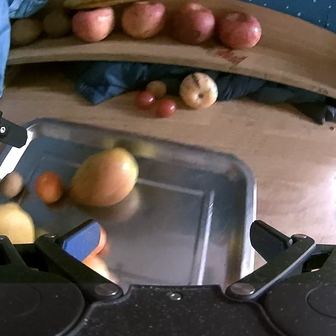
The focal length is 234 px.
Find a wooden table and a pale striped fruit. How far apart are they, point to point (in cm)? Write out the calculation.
Wooden table: at (280, 151), depth ≈ 29.8 cm
Pale striped fruit: at (198, 89), depth ≈ 29.8 cm
Difference across the image ≈ 14.0 cm
Depth difference = 29.8 − 29.8 = 0.0 cm
Total distance = √(difference across the image² + depth difference²) = √(14.0² + 0.0²) = 14.0 cm
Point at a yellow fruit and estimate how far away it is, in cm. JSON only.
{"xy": [6, 226], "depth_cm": 15.5}
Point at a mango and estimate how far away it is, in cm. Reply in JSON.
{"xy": [105, 177], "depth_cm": 20.2}
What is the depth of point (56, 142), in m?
0.270
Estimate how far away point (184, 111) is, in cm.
32.5
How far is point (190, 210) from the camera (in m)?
0.240
